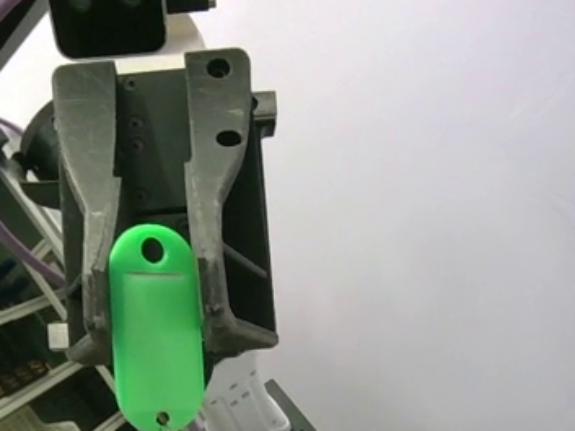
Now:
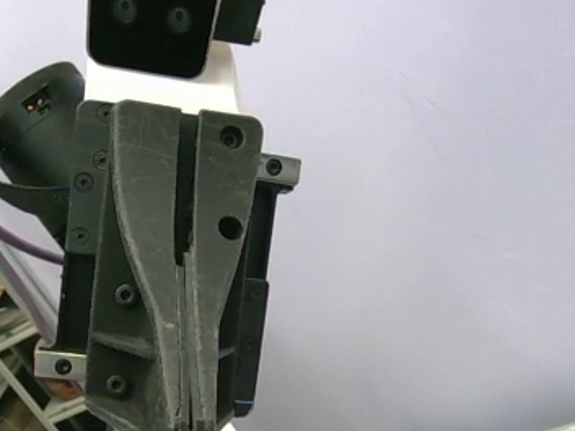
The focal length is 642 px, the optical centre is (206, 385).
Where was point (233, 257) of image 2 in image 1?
moved
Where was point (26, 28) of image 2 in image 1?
hidden
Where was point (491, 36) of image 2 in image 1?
out of view
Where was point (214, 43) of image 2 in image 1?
moved
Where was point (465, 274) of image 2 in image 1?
out of view
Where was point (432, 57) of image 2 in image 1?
out of view
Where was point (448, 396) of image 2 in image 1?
out of view
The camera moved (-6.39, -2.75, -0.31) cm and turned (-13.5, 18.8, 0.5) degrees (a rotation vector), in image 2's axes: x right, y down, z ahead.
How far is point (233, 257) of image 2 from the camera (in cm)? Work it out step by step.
Same point in image 1: it moved, so can't triangulate
Depth by eye ≈ 19.2 cm
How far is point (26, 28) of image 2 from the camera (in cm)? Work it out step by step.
Same point in image 1: hidden, so can't triangulate
Depth by eye ≈ 60.8 cm
